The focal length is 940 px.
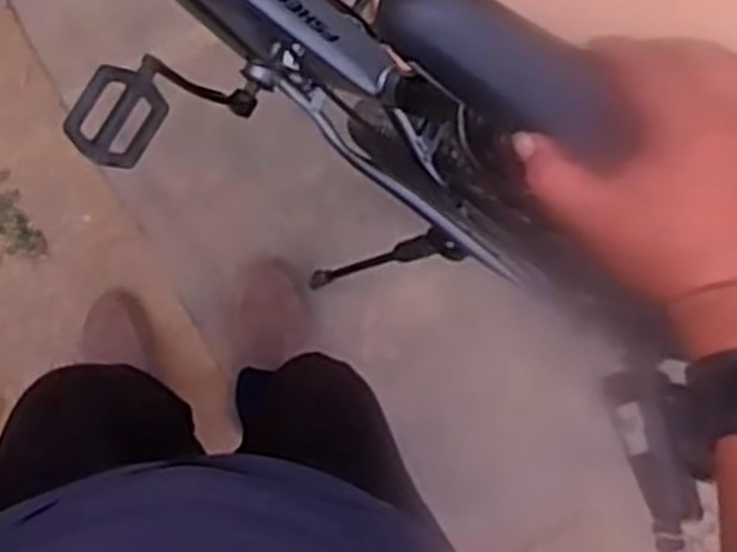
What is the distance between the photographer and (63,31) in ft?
3.932

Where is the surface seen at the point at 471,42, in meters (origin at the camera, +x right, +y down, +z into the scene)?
(0.050, -0.117, 0.472)

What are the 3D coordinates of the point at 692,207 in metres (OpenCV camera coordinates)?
(0.145, -0.033, 0.456)

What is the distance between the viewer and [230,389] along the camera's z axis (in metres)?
1.318

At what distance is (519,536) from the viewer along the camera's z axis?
1414 mm

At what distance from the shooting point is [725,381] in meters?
0.445

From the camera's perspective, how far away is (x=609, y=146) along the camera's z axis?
475 mm

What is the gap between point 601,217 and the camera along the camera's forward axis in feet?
1.550

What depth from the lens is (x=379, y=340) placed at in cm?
135.0

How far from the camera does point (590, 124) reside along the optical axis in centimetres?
47.6

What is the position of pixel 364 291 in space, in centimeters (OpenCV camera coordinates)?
(-0.9, 1.8, 132.9)

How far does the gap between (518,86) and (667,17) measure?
37.88 inches

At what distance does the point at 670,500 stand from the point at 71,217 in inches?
38.29

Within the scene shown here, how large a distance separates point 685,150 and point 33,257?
1004mm

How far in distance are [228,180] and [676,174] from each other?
91.4 centimetres

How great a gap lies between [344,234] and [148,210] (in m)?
0.283

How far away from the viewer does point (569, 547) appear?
1.411m
